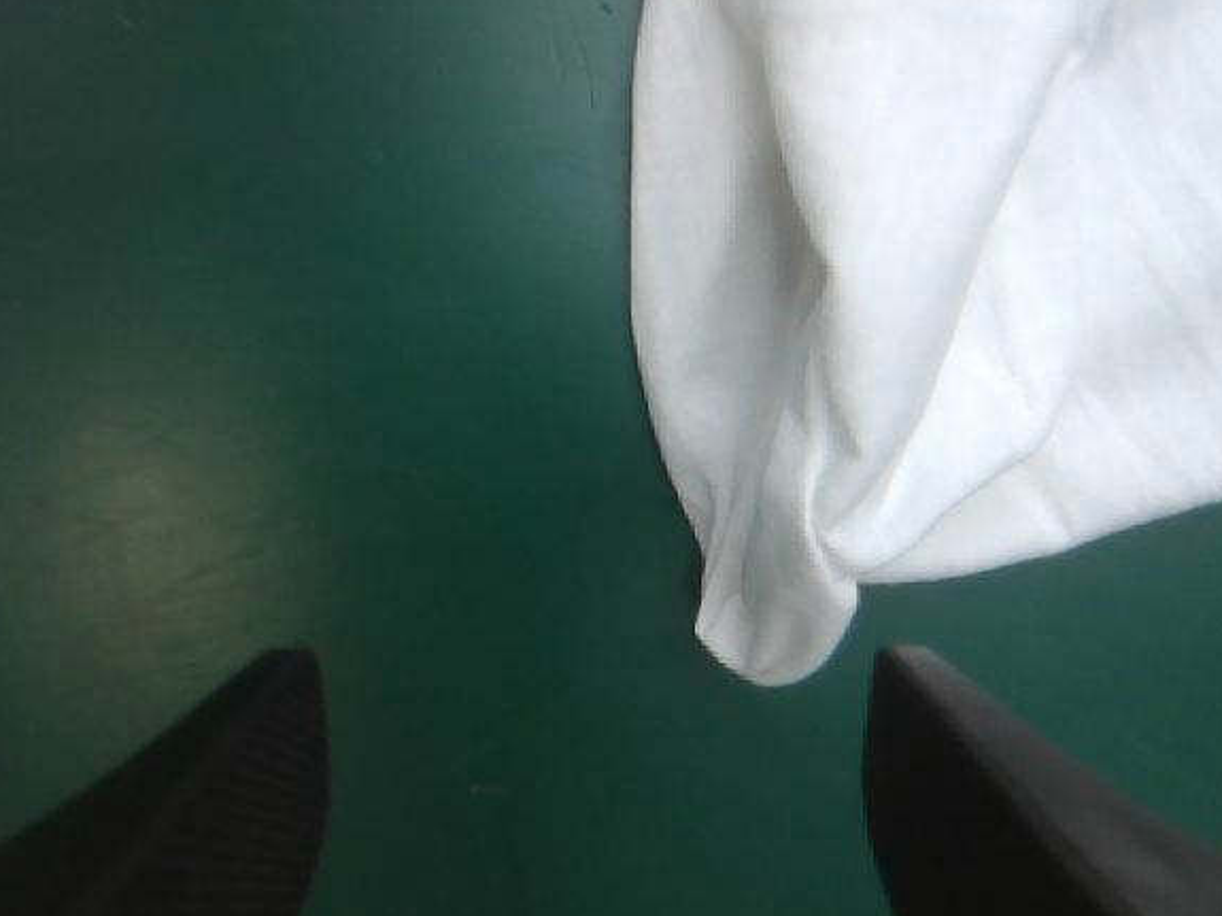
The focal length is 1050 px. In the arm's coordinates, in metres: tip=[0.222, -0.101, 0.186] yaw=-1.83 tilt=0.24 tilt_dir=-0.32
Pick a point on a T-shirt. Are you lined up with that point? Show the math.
T-shirt: pixel (774, 606)
Spot straight below the gripper: (593, 533)
Offset right in the picture ≈ 0.035 m
Offset up in the picture ≈ -0.011 m
Picture right, in the arm's axes = (cos(yaw), sin(yaw)) = (cos(-1.83), sin(-1.83)) = (-0.256, -0.967)
Picture up, in the arm's axes = (-sin(yaw), cos(yaw)) = (0.967, -0.256)
Move = offset right × picture right + offset up × picture up = 0.035 × (-0.256, -0.967) + (-0.011) × (0.967, -0.256) = (-0.020, -0.031) m
New position = tip + move = (0.222, -0.101) + (-0.020, -0.031) = (0.202, -0.132) m
Length of the move = √((-0.020)² + (-0.031)²) = 0.037 m
Lined up (within 0.02 m)? 0.037 ≥ 0.02, so no
